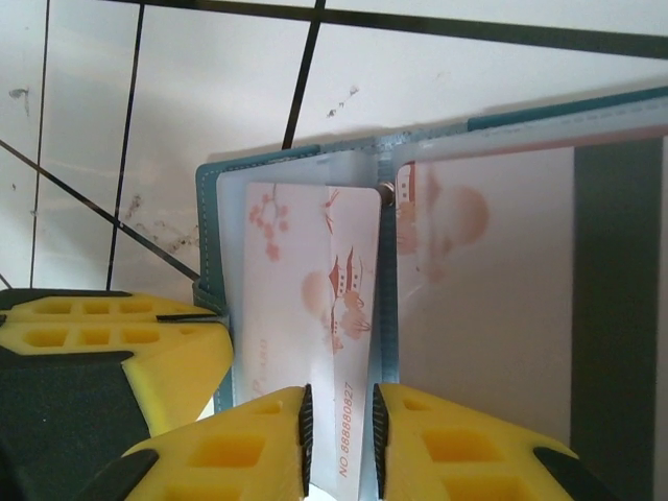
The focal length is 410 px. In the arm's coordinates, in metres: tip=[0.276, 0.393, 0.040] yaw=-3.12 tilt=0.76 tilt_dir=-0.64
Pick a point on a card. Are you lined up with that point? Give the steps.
Card: pixel (311, 235)
Spot straight below the gripper: (371, 391)
Error right in the image ~ -0.018 m
Error up in the image ~ 0.039 m
Image right, in the arm's axes = (cos(yaw), sin(yaw)) = (cos(-3.12), sin(-3.12)) = (-1.000, -0.022)
Image up, in the arm's axes = (-sin(yaw), cos(yaw)) = (0.022, -1.000)
Move = error right * image right + error up * image up = -0.018 * (-1.000, -0.022) + 0.039 * (0.022, -1.000) = (0.019, -0.039) m
Target = tip + move = (0.276, 0.393) + (0.019, -0.039) = (0.295, 0.354) m
Length of the move = sqrt(0.019**2 + (-0.039)**2) = 0.043 m
Lined up (within 0.02 m)? 0.043 >= 0.02, so no
